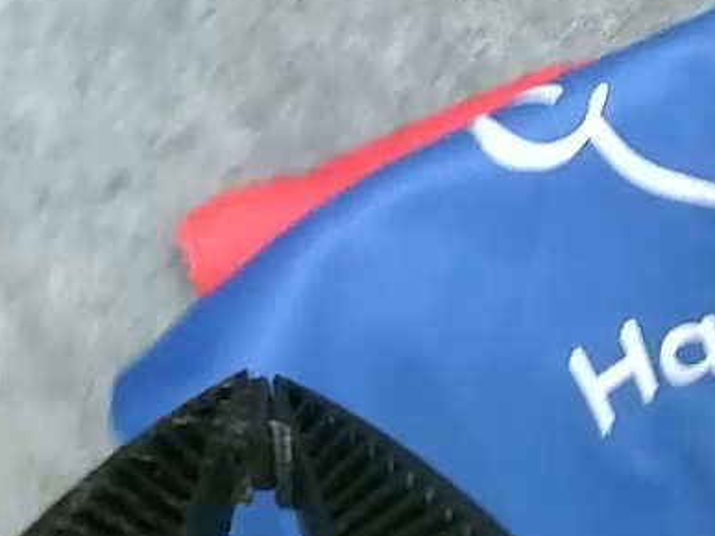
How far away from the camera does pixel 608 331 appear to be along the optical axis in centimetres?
18.4

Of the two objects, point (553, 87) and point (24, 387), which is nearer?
point (553, 87)

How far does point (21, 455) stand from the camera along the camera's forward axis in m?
0.220

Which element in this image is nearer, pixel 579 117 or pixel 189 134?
pixel 579 117

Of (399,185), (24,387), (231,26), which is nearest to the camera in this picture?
(399,185)

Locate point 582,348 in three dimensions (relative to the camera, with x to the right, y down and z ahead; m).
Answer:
(0.049, 0.017, 0.184)

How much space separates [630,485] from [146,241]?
12.6 centimetres

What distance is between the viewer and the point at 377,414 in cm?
17.0

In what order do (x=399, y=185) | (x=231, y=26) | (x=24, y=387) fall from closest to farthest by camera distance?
(x=399, y=185)
(x=231, y=26)
(x=24, y=387)

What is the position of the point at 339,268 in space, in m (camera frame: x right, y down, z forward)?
(-0.004, 0.000, 0.161)

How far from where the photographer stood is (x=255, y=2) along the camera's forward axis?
0.605ft

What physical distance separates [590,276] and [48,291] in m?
0.127

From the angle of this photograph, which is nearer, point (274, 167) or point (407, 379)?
point (407, 379)

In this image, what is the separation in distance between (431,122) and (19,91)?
0.091 metres

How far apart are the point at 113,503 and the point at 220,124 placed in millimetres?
110

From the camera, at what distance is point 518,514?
189 millimetres

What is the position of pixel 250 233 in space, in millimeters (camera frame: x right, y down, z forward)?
(-22, -7, 175)

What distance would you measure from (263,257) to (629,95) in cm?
7.8

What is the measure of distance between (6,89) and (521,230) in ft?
0.381

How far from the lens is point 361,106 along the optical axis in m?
0.196

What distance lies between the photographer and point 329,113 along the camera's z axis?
19.6 centimetres

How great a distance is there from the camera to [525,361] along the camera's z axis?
181 mm

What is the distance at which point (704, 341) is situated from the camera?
18.7cm
